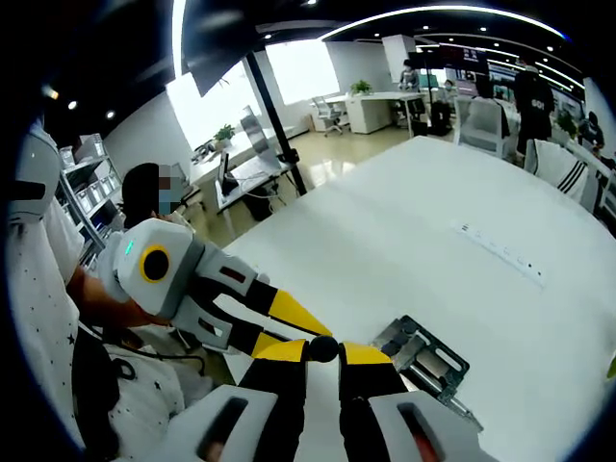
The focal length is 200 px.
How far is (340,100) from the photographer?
320.3 cm

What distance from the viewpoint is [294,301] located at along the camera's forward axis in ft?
0.468

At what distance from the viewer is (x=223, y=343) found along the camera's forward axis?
129 mm

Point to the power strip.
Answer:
(500, 254)

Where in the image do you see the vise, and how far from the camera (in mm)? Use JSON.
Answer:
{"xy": [428, 361], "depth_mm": 228}

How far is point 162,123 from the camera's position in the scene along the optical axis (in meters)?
2.477

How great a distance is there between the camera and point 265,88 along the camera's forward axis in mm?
585

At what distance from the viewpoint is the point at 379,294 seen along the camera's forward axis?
0.364m

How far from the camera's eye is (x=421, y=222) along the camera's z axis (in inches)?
18.17

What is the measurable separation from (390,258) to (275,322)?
0.271m

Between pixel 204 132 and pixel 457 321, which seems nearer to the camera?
pixel 457 321

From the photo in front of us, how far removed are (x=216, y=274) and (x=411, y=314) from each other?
312 millimetres

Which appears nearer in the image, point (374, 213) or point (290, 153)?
point (374, 213)

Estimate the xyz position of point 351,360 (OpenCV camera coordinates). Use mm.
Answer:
(15, 53, 82)

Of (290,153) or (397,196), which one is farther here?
(290,153)

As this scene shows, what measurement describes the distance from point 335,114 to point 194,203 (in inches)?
125.47

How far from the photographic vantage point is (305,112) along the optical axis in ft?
12.995

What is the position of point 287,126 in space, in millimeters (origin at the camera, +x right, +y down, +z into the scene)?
(-683, -2644, 3981)

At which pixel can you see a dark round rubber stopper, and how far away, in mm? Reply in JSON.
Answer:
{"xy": [324, 347], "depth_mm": 101}

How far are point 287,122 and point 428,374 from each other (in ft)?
15.737
